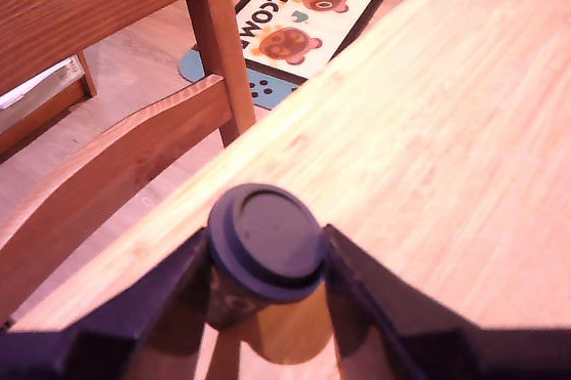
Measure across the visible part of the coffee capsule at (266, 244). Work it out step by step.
Actual size ~ 3.3 cm
Endpoints: (265, 306), (267, 185)
Size in pixels = sqrt((267 - 265)**2 + (306 - 185)**2) = 121 px
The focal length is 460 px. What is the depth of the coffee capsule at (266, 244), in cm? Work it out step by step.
Distance from the camera = focal length * actual size / size in pixels = 460 * 3.3 / 121 = 12.5 cm
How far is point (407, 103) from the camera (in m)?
0.223
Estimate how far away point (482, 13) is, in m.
0.273
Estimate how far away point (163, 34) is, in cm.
150.2
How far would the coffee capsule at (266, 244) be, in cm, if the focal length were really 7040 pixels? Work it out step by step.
Distance from the camera = focal length * actual size / size in pixels = 7040 * 3.3 / 121 = 192.0 cm
